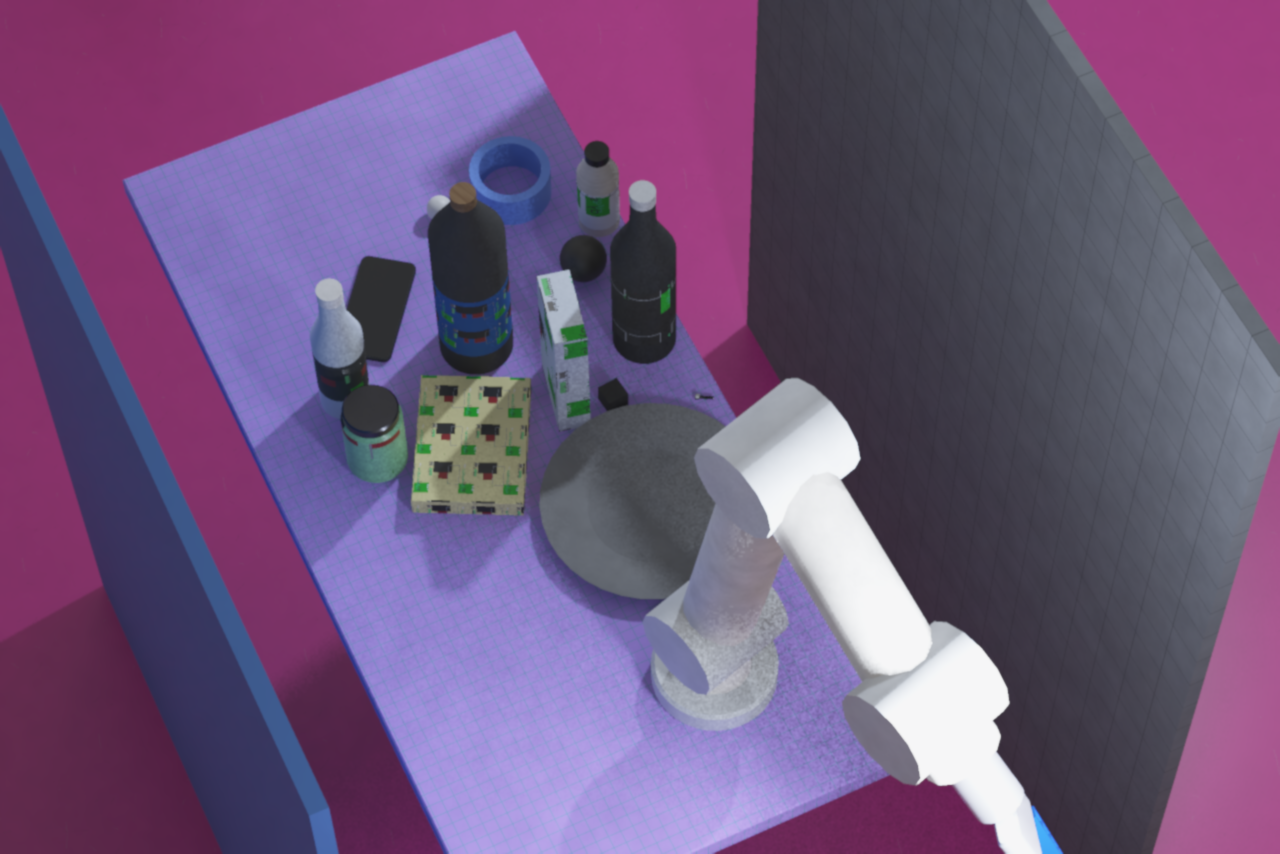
[INFO] sensor-to-block at [612, 395] distance (metres): 4.0
[INFO] the box at [564, 350] distance from point [483, 409] (metres): 0.2
[INFO] closer: point [546, 338] or point [1275, 122]: point [546, 338]
[INFO] point [258, 683] z distance from camera (metres): 3.2
[INFO] the bottle at [471, 283] depth estimate (metres): 3.8
